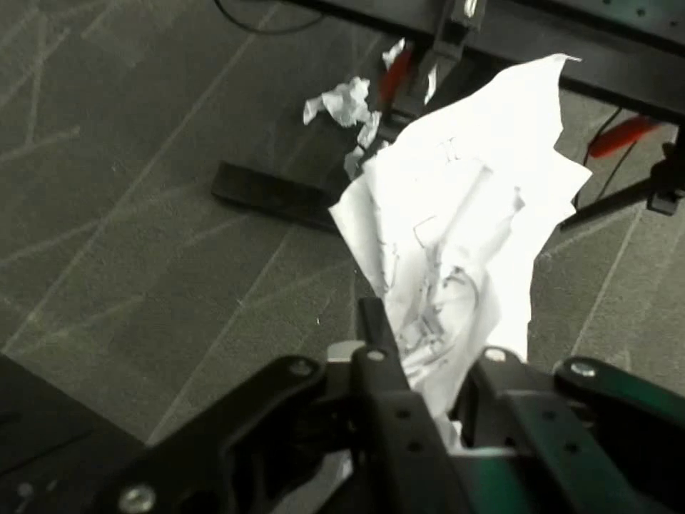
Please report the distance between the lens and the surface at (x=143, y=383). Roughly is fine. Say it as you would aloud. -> Ninety-six centimetres.
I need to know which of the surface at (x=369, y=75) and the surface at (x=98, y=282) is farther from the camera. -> The surface at (x=369, y=75).
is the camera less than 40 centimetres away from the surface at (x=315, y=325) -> No.
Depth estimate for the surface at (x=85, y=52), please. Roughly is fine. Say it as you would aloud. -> One hundred seven centimetres.
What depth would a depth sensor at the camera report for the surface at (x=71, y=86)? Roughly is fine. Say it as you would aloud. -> One hundred five centimetres.
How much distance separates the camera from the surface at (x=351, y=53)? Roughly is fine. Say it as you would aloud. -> One hundred nineteen centimetres.
